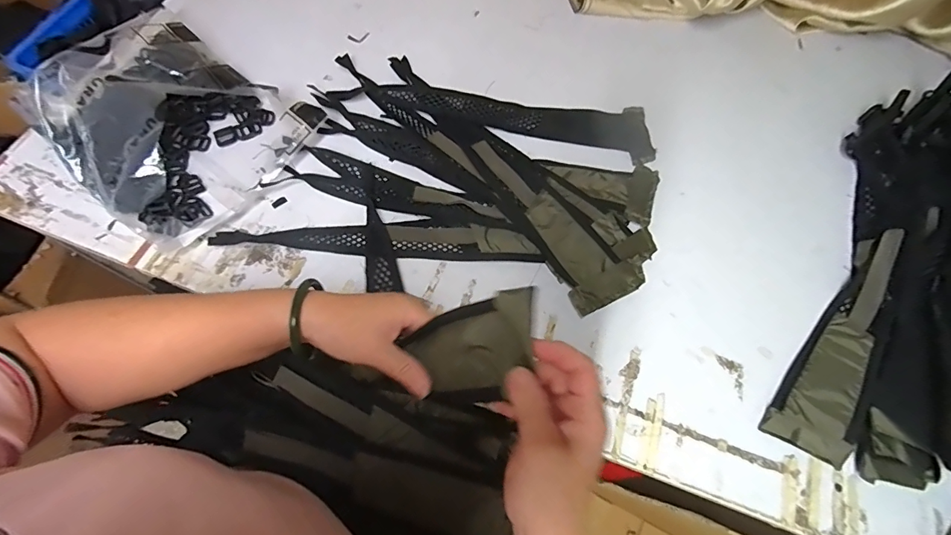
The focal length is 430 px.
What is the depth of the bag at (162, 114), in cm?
57.3
